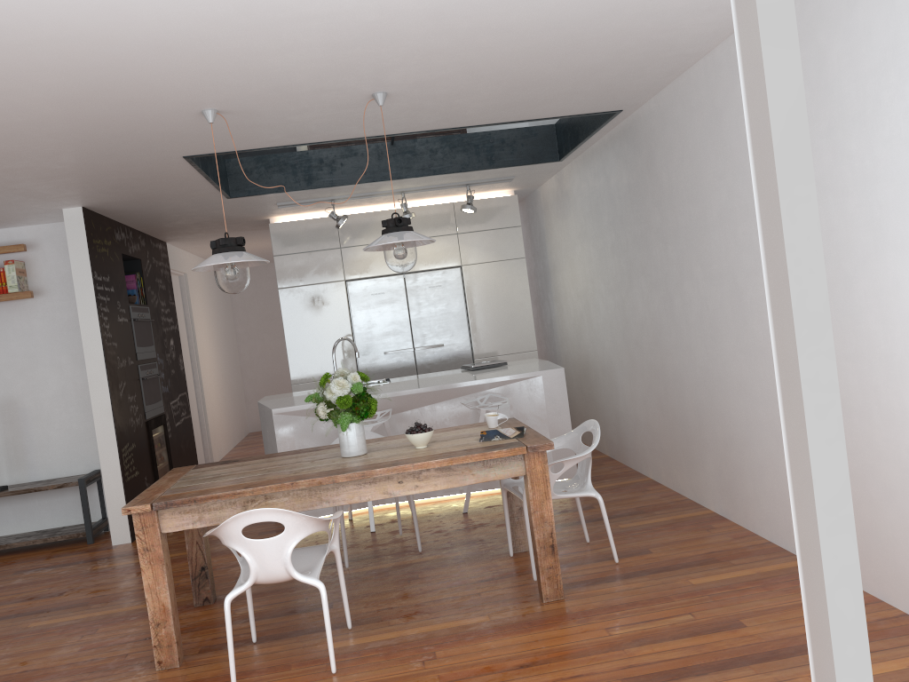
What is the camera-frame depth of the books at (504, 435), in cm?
393.9
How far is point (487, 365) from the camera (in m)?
6.40
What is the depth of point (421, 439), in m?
3.86
